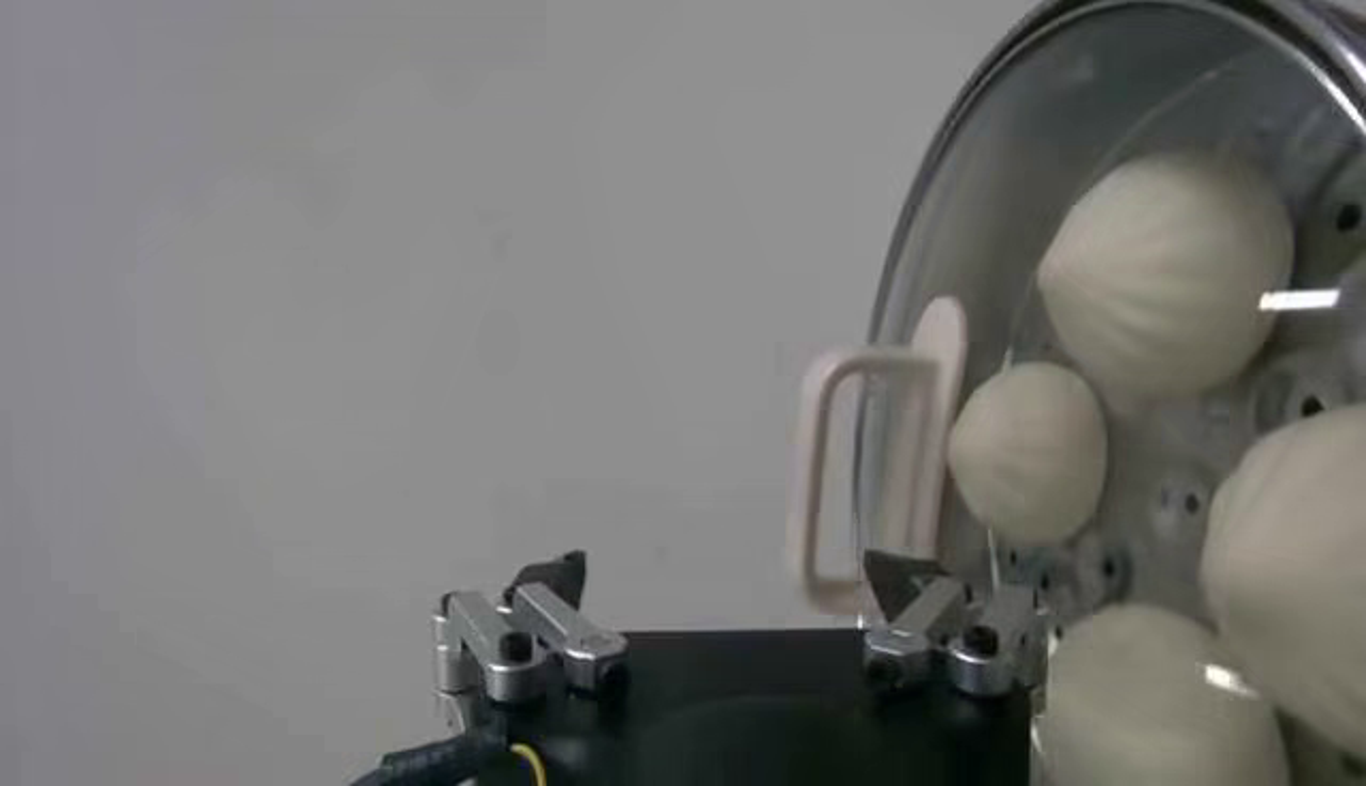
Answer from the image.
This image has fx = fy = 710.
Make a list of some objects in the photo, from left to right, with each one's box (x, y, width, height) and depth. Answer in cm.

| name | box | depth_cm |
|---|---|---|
| metal steamer pot | [790, 0, 576, 647] | 25.5 |
| clear glass lid | [873, 2, 493, 784] | 21.4 |
| white steamed bun | [948, 363, 160, 182] | 28.4 |
| white steamed bun | [1037, 154, 256, 243] | 21.1 |
| white steamed bun | [1037, 604, 252, 182] | 20.9 |
| white steamed bun | [1202, 404, 164, 352] | 15.3 |

